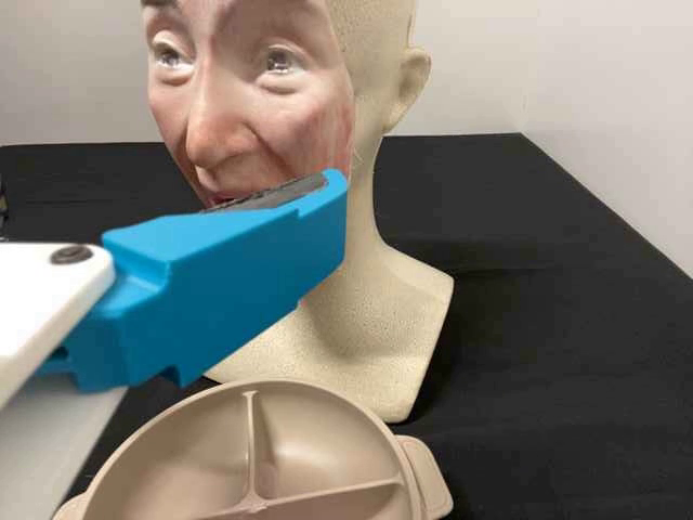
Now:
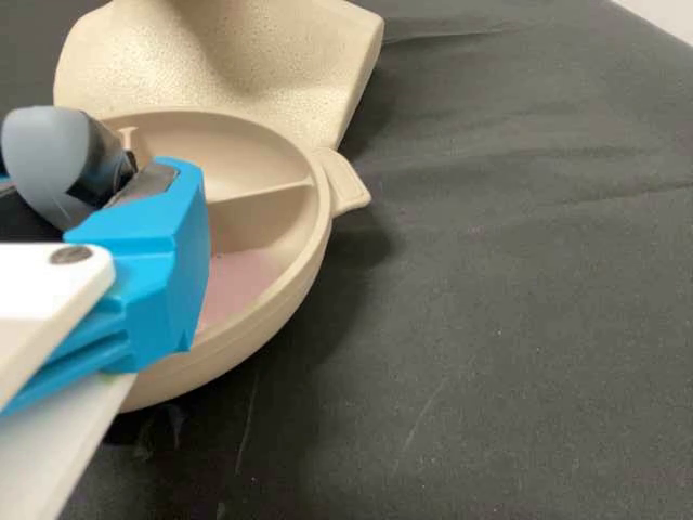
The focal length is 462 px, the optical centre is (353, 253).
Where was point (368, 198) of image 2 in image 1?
[451, 505]
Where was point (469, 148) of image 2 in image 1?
[532, 411]
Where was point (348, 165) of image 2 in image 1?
[432, 456]
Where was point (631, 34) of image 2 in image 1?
[672, 283]
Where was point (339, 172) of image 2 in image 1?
[426, 467]
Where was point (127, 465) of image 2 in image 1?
out of view
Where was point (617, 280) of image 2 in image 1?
out of view
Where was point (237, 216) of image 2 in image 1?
[339, 504]
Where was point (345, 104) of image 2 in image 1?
[424, 370]
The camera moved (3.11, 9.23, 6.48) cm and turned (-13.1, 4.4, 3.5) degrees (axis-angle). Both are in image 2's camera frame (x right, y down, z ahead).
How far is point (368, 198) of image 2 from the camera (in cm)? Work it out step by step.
Same point in image 1: (451, 505)
Lens distortion: small
Corrected for the turn = (451, 505) rotated by (13.1, -4.4, -3.5) degrees = (418, 374)
Disparity in y = 374 - 198 = 176 px
Pixels from centre = 374 - 253 = 121 px
Depth = (focal length · move down - pixels from centre · move ahead) / disparity = (462 · 9.23 - 121 · 6.48) / 176 = (4264.26 - 784.08) / 176 = 3480.18 / 176 = 19.8 cm
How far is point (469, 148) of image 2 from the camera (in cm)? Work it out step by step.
Same point in image 1: (532, 411)
Lens distortion: small
Corrected for the turn = (532, 411) rotated by (13.1, -4.4, -3.5) degrees = (491, 288)
Disparity in y = 288 - 148 = 140 px
Pixels from centre = 288 - 253 = 35 px
Depth = (focal length · move down - pixels from centre · move ahead) / disparity = (462 · 9.23 - 35 · 6.48) / 140 = (4264.26 - 226.8) / 140 = 4037.46 / 140 = 28.8 cm
